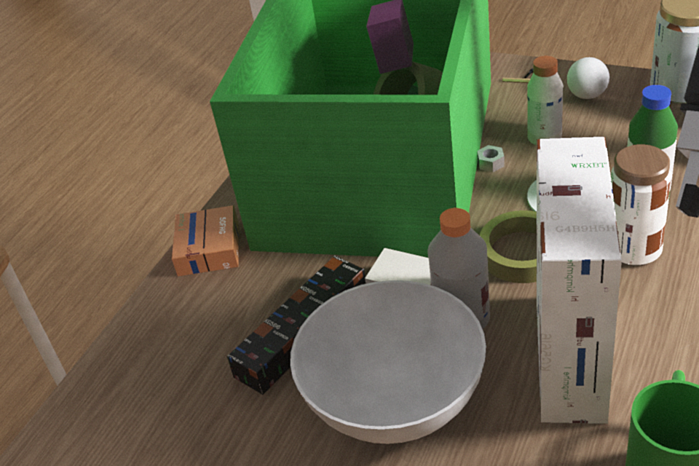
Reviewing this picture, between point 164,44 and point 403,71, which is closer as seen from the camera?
point 403,71

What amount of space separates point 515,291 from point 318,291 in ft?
0.719

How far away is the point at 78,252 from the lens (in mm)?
2458

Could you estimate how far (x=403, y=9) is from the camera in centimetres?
122.8

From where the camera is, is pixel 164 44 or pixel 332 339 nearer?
pixel 332 339

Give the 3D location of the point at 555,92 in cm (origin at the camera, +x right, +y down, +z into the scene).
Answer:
(26.1, -17.8, 117.4)

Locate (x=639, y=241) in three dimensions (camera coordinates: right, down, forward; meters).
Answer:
(0.316, 0.009, 1.009)

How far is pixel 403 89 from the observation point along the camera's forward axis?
49.50 inches

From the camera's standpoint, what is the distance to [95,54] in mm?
3279

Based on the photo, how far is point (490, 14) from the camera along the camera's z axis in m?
3.125

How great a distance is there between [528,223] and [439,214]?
0.404 ft

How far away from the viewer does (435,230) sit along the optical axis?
1059 millimetres

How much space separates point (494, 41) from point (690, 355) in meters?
2.185

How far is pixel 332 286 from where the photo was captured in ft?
3.367

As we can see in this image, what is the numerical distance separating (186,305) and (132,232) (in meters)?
1.461

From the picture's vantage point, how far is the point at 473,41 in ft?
3.691

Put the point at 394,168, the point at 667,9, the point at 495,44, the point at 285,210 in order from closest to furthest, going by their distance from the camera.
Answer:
the point at 394,168 → the point at 285,210 → the point at 667,9 → the point at 495,44
